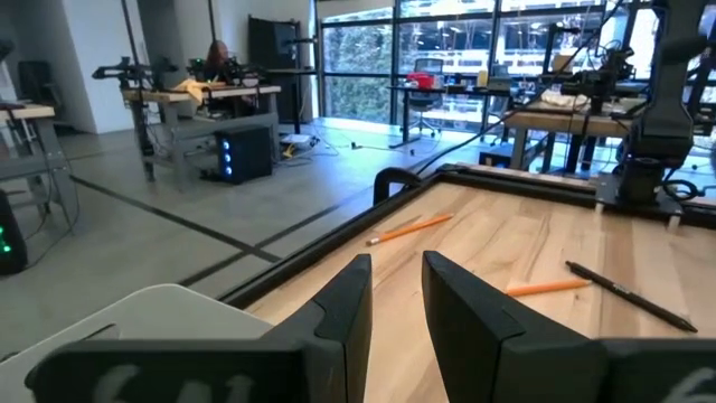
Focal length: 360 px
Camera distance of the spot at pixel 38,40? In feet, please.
15.0

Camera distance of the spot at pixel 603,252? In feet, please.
1.7

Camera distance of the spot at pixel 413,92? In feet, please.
13.0

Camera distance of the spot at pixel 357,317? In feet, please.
0.2

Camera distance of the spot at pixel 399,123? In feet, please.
15.2

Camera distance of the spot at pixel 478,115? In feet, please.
13.4

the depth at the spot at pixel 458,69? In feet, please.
13.1

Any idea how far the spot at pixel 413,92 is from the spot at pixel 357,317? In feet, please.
13.6

